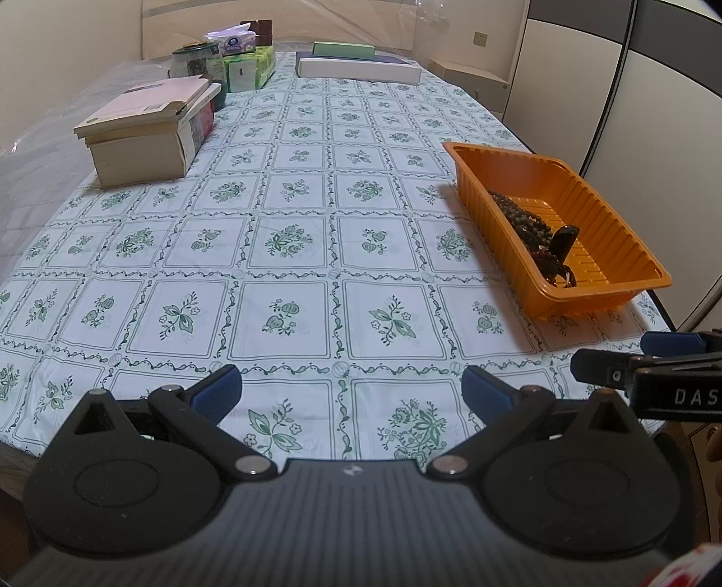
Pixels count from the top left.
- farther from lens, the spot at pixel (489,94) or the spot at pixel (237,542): spot at pixel (489,94)
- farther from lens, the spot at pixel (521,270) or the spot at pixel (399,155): spot at pixel (399,155)
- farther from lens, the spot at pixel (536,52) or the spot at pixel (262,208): spot at pixel (536,52)
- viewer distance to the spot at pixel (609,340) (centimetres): 26.0
